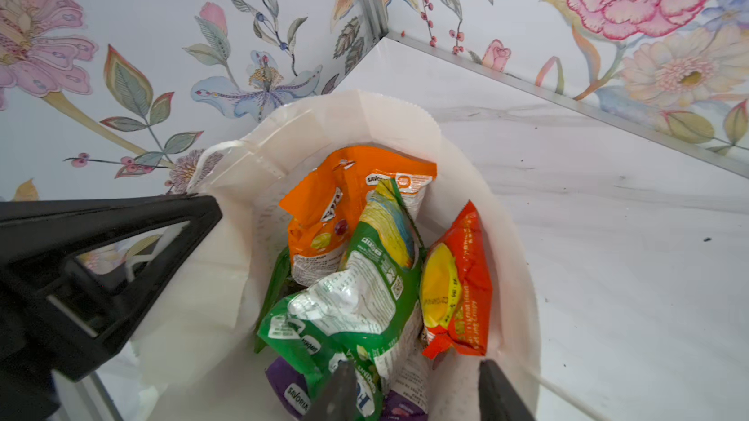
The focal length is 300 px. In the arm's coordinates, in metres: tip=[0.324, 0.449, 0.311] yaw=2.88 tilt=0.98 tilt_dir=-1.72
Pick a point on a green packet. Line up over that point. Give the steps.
Green packet: pixel (354, 318)
Where the gripper would land: (455, 387)
Error right in the image ≈ -0.049 m
Error up in the image ≈ 0.032 m
Image right, in the arm's axes = (cos(yaw), sin(yaw)) = (cos(2.88), sin(2.88)) = (-0.966, 0.259)
Image up, in the arm's axes = (-sin(yaw), cos(yaw)) = (-0.259, -0.966)
Move = error right · image right + error up · image up = -0.049 · (-0.966, 0.259) + 0.032 · (-0.259, -0.966) = (0.039, -0.044) m
New position = tip + move = (0.324, 0.449) + (0.039, -0.044) = (0.363, 0.405) m
Length of the move = √(0.039² + (-0.044)²) = 0.059 m
Lined up before the move (within 0.02 m)? 0.059 ≥ 0.02, so no
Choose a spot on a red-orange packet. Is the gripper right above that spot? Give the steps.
Red-orange packet: pixel (456, 290)
Where the gripper would land: (455, 387)
Error right in the image ≈ 0.013 m
Error up in the image ≈ 0.050 m
Image right, in the arm's axes = (cos(yaw), sin(yaw)) = (cos(2.88), sin(2.88)) = (-0.966, 0.259)
Image up, in the arm's axes = (-sin(yaw), cos(yaw)) = (-0.259, -0.966)
Move = error right · image right + error up · image up = 0.013 · (-0.966, 0.259) + 0.050 · (-0.259, -0.966) = (-0.026, -0.045) m
New position = tip + move = (0.324, 0.449) + (-0.026, -0.045) = (0.298, 0.404) m
Length of the move = √((-0.026)² + (-0.045)²) = 0.052 m
Lined up (within 0.02 m)? 0.052 ≥ 0.02, so no
